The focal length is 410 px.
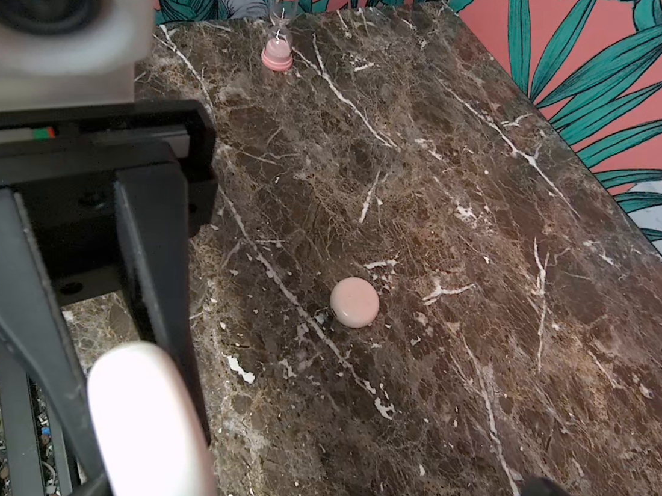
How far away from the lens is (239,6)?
0.65 meters

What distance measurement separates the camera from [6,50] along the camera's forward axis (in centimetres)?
6.9

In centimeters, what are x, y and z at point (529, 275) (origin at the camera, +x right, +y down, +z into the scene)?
(23.5, 3.2, 49.1)

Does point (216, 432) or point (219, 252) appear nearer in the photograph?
point (216, 432)

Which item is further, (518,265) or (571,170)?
(571,170)

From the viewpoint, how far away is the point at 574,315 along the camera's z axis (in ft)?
1.56

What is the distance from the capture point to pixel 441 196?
0.53m

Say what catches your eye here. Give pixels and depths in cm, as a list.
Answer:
- case (148, 444): 8.7 cm

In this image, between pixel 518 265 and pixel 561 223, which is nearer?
pixel 518 265

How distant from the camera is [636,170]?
1.972ft

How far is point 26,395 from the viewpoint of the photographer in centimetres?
30.8

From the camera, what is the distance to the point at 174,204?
0.406 feet

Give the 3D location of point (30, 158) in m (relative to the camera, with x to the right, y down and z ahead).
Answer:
(-0.081, -0.023, 0.107)

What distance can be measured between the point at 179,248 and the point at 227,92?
18.14 inches

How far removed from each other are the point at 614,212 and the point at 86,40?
673 mm

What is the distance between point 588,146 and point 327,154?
0.42 metres

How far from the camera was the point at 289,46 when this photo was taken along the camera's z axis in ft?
1.90

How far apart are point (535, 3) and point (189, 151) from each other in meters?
0.72
